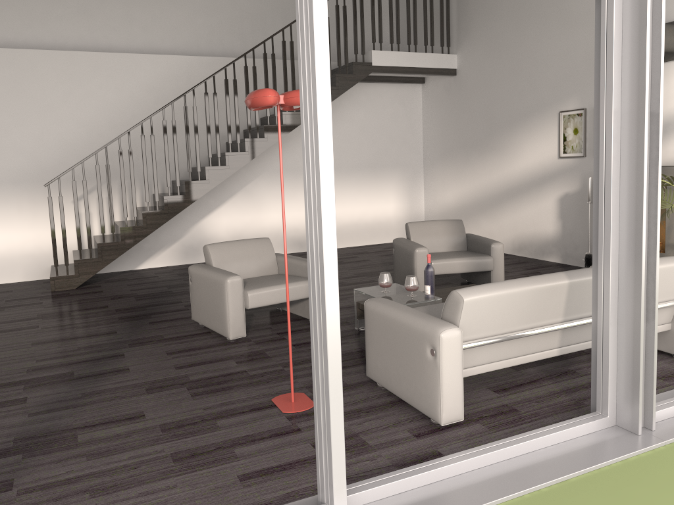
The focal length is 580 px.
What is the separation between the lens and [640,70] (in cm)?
265

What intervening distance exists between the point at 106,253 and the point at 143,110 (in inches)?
86.0

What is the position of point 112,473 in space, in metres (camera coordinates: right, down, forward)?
(-1.04, 1.13, 2.70)

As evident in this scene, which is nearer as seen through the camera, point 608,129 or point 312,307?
point 312,307

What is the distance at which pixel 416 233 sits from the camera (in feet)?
20.8

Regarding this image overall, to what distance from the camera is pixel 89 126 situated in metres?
7.87

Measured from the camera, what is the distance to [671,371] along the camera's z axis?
3.67 m

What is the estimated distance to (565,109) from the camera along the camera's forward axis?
7.23m

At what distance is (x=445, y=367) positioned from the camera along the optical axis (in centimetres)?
294

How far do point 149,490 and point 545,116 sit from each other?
662cm

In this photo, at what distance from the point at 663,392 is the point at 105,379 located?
3.49 m

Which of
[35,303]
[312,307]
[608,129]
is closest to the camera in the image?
[312,307]

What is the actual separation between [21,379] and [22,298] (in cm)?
298

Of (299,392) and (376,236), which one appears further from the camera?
(376,236)

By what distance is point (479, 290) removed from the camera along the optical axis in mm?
3040

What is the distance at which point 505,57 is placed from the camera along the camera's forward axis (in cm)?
810

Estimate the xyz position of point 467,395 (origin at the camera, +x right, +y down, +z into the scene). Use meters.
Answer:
(0.77, 0.97, 3.43)

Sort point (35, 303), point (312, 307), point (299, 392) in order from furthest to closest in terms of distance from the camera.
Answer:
point (35, 303) → point (299, 392) → point (312, 307)

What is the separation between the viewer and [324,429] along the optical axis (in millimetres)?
2214

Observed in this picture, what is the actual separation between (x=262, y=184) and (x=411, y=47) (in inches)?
146

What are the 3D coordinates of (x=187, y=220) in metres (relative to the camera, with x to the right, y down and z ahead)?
(-2.18, -0.14, 8.54)

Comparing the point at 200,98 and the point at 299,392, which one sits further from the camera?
the point at 200,98

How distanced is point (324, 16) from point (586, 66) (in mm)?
5841
